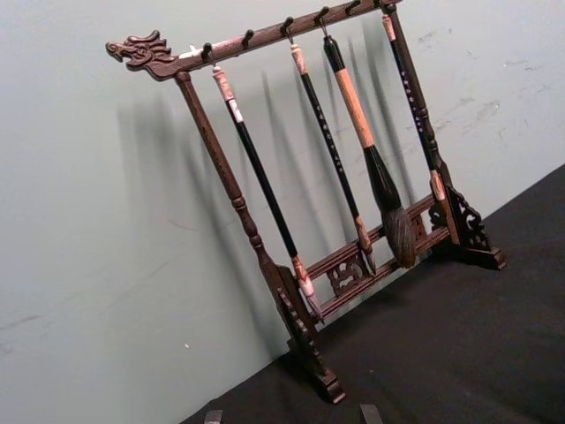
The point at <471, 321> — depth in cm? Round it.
36
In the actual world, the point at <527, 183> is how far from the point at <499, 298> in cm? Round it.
26
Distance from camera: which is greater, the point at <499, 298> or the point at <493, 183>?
point at <493, 183>
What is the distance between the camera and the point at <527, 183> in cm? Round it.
54
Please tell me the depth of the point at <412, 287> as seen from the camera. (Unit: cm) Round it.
43
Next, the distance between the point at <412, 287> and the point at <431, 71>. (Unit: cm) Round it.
27
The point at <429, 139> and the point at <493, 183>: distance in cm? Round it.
20
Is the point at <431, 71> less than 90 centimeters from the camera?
yes
